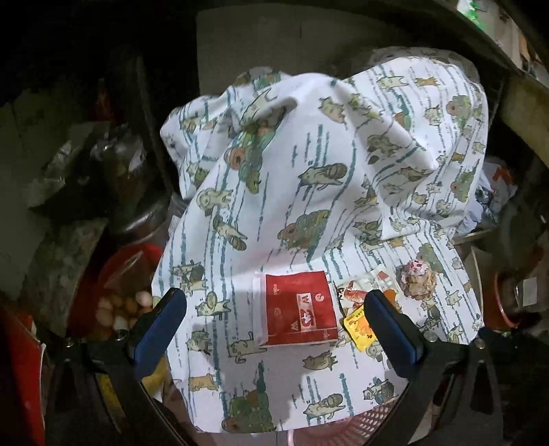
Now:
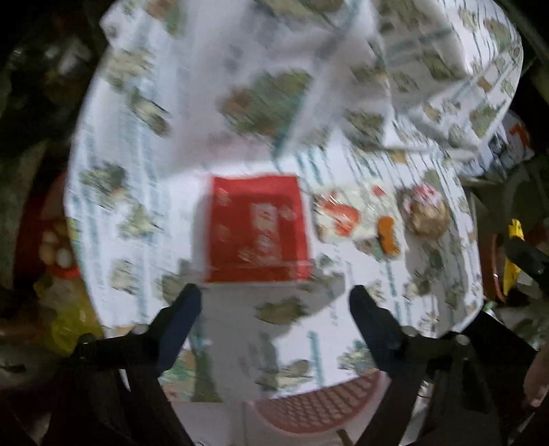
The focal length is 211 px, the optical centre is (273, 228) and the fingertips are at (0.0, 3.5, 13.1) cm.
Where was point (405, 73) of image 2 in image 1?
[391, 183]
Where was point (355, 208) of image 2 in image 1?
[366, 291]
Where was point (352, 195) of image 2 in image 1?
[363, 283]
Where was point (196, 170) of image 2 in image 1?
[257, 271]
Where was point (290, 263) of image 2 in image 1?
[324, 329]
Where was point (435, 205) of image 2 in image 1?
[423, 274]
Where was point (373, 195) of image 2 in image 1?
[378, 279]
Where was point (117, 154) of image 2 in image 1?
[201, 256]
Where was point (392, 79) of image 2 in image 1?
[383, 189]
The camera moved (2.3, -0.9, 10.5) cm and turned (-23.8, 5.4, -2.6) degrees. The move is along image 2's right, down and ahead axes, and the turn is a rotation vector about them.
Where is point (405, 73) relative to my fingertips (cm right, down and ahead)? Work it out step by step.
In image 1: (391, 183)
Lens distortion: too large to triangulate
Depth ≈ 14.4 cm
Right of the camera ≈ 14.1 cm
Down from the camera ≈ -16.5 cm
From the fingertips = (right, down, depth) − fingertips = (14.1, -16.5, 14.4) − (0.0, 3.5, 13.1) = (14.1, -20.0, 1.3) cm
Between the fingers? no
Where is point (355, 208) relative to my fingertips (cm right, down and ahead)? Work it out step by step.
In image 1: (366, 291)
Lens distortion: too large to triangulate
Depth ≈ 21.1 cm
Right of the camera ≈ 8.7 cm
Down from the camera ≈ -2.2 cm
From the fingertips = (right, down, depth) − fingertips = (8.7, -2.2, 21.1) − (0.0, 3.5, 13.1) = (8.7, -5.7, 8.0) cm
Between the fingers? no
